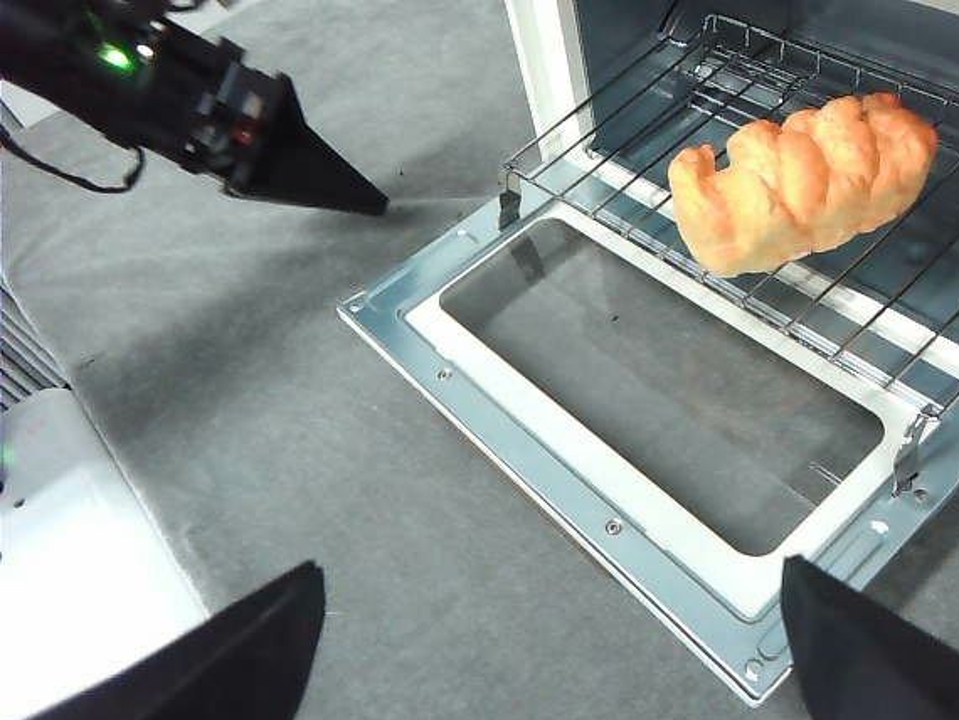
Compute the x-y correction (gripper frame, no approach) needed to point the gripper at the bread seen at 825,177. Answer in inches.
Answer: Right 4.2 inches, then up 1.8 inches
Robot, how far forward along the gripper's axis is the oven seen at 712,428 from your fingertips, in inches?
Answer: 9.6 inches
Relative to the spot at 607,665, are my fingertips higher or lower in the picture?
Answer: Higher
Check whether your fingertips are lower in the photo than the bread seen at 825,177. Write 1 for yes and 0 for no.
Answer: 1
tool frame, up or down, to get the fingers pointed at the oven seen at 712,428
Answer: Down
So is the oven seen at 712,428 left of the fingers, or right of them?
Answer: Right
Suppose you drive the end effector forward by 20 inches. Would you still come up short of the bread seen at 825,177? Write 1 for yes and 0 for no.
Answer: 0
